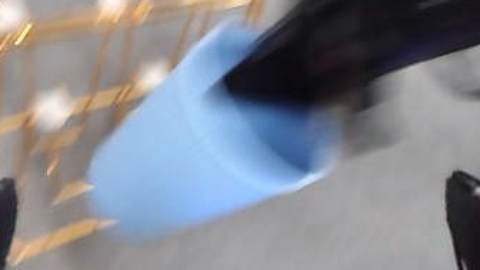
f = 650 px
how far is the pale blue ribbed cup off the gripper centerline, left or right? Left: 16 mm.
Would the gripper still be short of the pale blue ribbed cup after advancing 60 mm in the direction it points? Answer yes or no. Yes.
